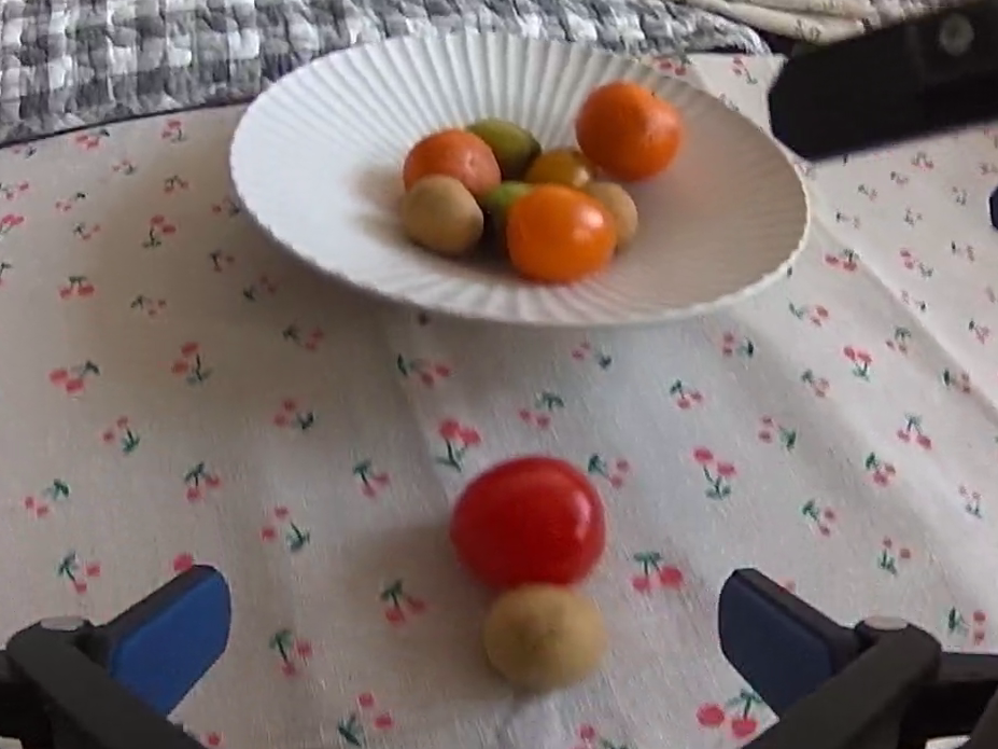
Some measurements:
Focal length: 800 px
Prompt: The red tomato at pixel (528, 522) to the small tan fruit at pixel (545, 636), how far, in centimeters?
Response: 2.8 centimeters

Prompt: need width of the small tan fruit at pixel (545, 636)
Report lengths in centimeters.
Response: 2.7 centimeters

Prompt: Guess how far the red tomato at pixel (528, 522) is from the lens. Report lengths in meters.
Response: 0.186 meters

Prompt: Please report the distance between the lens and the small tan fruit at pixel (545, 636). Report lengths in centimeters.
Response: 17.0 centimeters

